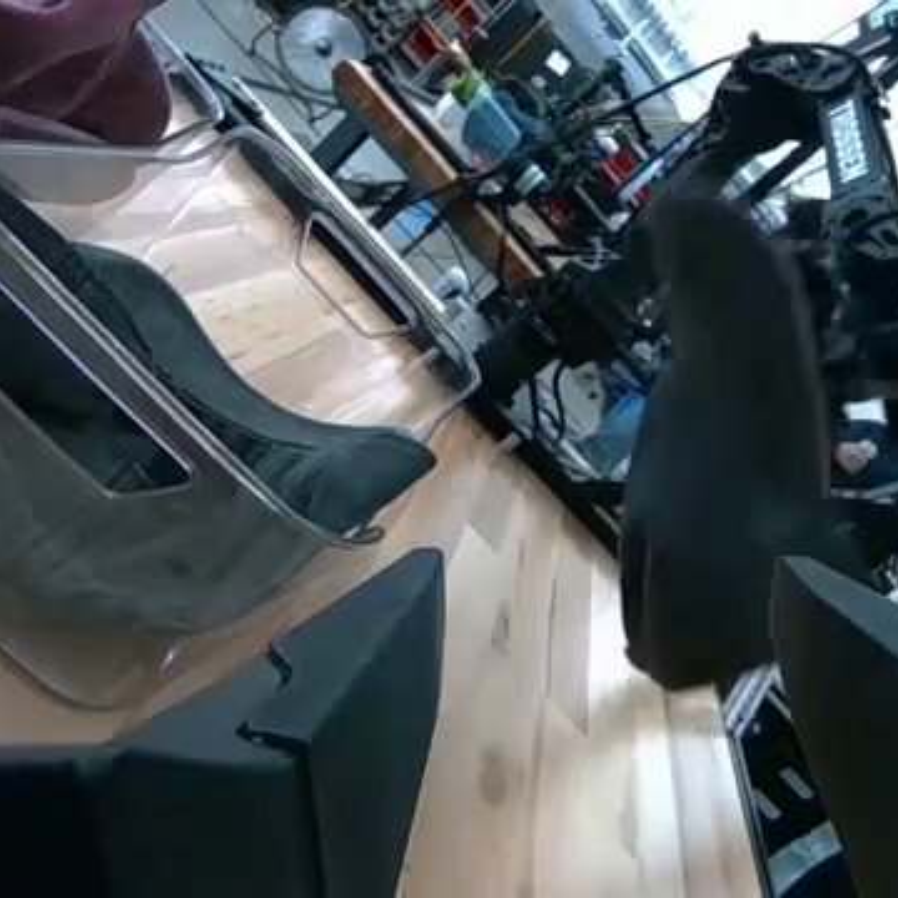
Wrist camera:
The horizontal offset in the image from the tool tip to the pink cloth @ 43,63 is 0.171 metres to the left.
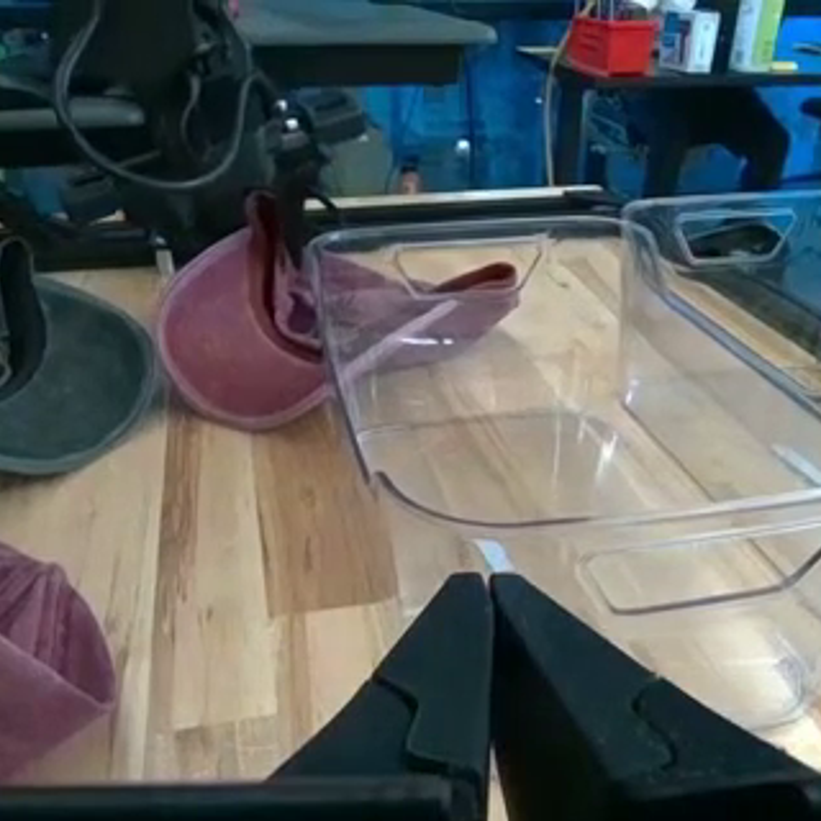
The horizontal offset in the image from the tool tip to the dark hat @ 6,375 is 0.243 metres to the left.
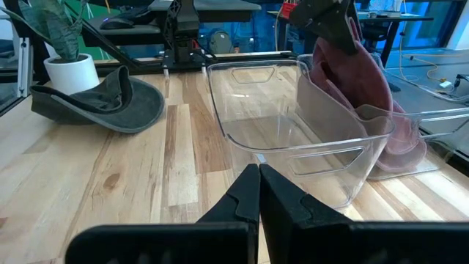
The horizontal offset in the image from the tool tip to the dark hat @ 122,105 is 0.239 metres to the left.
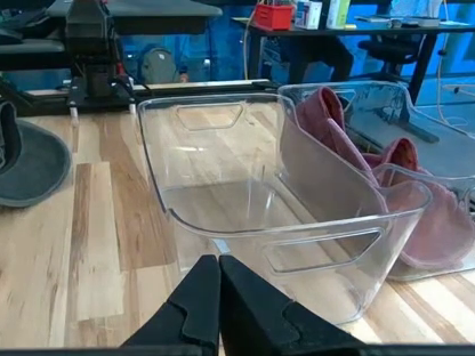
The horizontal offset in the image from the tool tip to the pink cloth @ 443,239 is 0.227 metres to the right.
